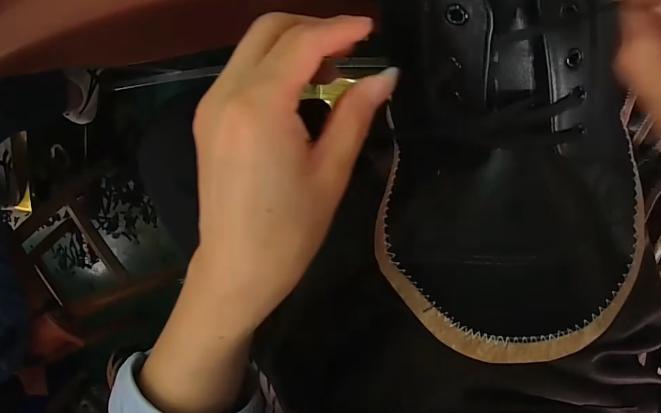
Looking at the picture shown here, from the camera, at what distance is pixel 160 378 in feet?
0.677

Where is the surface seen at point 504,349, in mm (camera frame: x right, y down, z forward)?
(108, 90, 240)

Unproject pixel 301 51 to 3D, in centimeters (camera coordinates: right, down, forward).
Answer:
(-1.2, -5.6, 14.7)

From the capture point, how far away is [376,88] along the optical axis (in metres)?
0.171

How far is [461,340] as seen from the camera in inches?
9.94

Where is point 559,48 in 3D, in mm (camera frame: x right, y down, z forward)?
(97, -74, 158)

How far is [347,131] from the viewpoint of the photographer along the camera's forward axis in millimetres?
164

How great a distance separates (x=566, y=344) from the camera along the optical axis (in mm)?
220

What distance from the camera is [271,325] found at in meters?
0.350

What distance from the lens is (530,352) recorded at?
0.762ft

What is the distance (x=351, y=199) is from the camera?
12.74 inches

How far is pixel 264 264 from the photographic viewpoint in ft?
0.510
